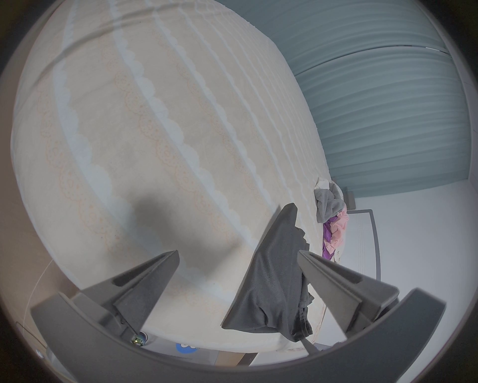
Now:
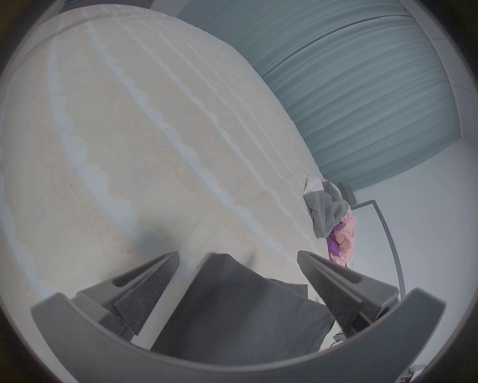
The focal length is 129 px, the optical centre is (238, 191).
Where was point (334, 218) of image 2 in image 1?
[332, 211]
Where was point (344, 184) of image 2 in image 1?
[348, 189]
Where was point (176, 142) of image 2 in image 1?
[272, 152]
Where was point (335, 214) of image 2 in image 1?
[334, 208]
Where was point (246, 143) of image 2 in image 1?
[292, 152]
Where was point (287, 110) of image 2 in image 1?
[311, 111]
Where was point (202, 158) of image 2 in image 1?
[279, 161]
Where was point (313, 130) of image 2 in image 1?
[330, 134]
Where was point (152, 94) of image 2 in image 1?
[260, 118]
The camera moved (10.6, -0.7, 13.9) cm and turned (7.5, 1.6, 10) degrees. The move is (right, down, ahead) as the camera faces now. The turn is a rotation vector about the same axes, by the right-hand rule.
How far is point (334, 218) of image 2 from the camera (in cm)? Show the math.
Same point in image 1: (332, 211)
Lens distortion: too large to triangulate
Depth by eye ~ 33.7 cm
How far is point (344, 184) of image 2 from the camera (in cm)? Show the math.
Same point in image 1: (348, 189)
Lens distortion: too large to triangulate
Depth by eye ~ 134.4 cm
